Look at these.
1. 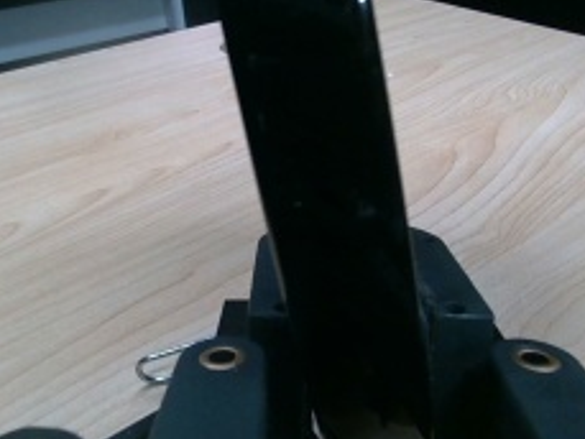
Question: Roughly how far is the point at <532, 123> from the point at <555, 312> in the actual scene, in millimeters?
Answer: 186 mm.

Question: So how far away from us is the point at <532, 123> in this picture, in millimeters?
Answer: 372 mm.

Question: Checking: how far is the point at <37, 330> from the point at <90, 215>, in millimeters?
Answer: 83 mm.

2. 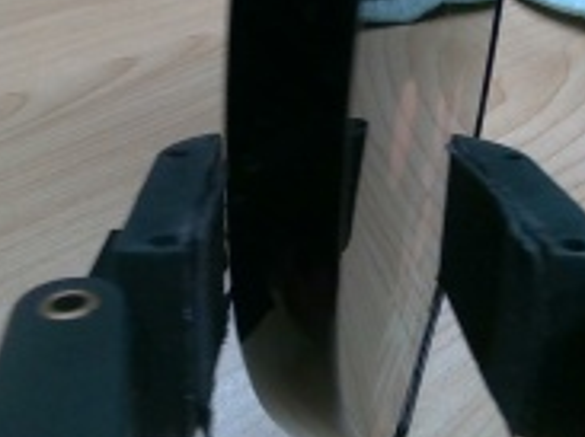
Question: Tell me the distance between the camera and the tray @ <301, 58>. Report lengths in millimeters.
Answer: 71 mm.

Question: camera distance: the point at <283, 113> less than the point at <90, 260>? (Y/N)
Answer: Y.

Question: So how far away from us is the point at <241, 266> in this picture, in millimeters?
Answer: 86 mm.

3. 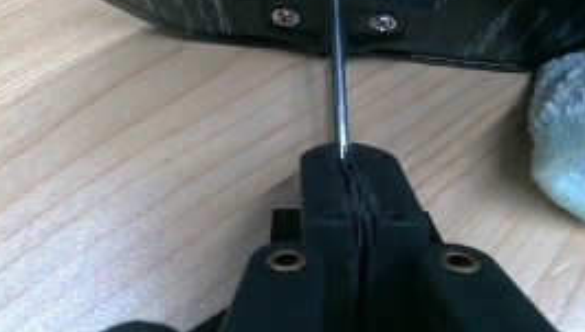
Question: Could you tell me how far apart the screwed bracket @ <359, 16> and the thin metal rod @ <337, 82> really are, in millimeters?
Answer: 14 mm.

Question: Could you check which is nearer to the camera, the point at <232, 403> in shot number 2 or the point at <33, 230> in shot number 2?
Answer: The point at <232, 403> in shot number 2.

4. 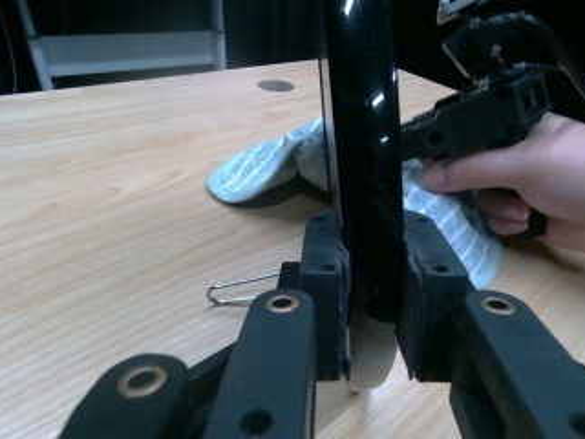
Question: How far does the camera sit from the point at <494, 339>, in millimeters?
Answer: 60 mm.

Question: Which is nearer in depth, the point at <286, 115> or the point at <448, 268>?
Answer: The point at <448, 268>.

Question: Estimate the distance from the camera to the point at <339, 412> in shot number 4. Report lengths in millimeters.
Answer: 180 mm.

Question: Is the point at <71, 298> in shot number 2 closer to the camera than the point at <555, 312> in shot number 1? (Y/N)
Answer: Y.

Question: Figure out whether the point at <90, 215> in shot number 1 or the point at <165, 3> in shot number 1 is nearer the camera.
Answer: The point at <90, 215> in shot number 1.

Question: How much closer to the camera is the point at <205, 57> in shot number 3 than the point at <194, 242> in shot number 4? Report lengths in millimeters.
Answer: 133 mm.

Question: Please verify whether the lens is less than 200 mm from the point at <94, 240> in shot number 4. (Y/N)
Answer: N.

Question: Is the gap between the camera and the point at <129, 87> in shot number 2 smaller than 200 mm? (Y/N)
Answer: N.

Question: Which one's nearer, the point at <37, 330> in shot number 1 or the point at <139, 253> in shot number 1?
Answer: The point at <37, 330> in shot number 1.

